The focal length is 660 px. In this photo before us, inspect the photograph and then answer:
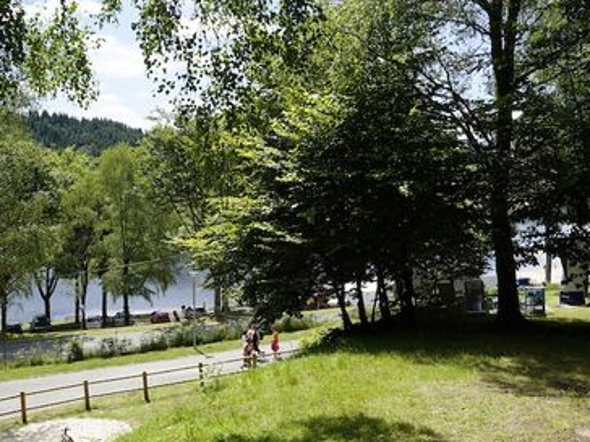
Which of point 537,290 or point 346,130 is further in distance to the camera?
point 537,290

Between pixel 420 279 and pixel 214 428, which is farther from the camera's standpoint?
pixel 420 279

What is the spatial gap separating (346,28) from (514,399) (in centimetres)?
1154

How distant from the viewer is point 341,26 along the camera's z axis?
17757 millimetres

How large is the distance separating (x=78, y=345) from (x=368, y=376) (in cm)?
2670

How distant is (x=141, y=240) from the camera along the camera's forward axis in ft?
183

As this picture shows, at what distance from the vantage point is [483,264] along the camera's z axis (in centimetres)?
2014

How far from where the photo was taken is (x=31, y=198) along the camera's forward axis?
98.2ft

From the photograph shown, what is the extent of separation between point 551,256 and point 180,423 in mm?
11151

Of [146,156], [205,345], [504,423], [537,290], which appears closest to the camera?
[504,423]

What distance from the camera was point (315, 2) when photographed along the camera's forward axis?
11.0 metres

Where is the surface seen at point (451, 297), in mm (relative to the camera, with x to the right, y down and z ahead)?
(6161, 2998, 25492)

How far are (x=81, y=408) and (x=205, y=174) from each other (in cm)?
1301

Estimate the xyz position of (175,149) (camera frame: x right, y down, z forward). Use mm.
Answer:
(-8894, -5342, 49716)

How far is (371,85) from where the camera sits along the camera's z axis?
58.0 ft

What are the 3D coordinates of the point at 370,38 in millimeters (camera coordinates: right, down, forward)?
(2041, -4931, 17623)

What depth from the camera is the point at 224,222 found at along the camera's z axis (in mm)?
20251

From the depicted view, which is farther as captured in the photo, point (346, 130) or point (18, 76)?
point (346, 130)

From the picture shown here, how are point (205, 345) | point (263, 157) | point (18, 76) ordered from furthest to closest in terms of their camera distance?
point (205, 345), point (263, 157), point (18, 76)

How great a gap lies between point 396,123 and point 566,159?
4.64 metres

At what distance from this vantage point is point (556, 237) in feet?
54.5

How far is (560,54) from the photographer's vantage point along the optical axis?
1635cm

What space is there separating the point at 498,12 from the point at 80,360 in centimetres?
2649
